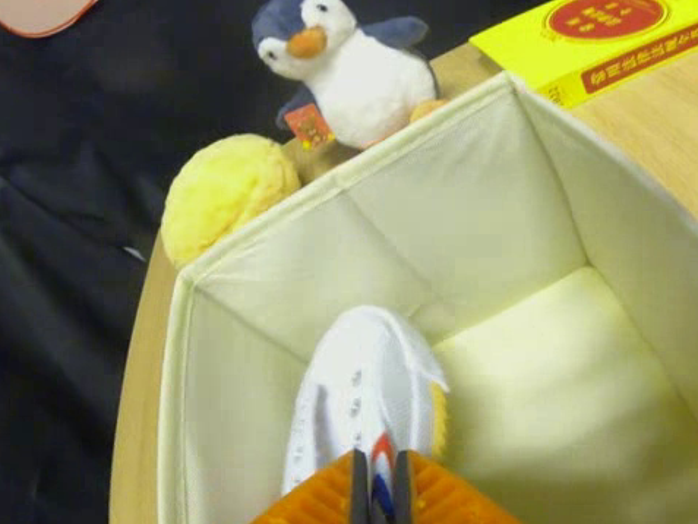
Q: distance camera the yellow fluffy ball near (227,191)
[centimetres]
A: The depth is 44.2cm.
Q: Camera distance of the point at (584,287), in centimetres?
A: About 27.3cm from the camera.
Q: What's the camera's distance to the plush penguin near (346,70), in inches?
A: Around 16.7in.
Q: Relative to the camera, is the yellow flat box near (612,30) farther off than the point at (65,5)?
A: no
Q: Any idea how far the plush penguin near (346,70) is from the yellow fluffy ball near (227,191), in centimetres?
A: I'd say 17.3cm.
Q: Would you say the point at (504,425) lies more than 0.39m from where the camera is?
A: no
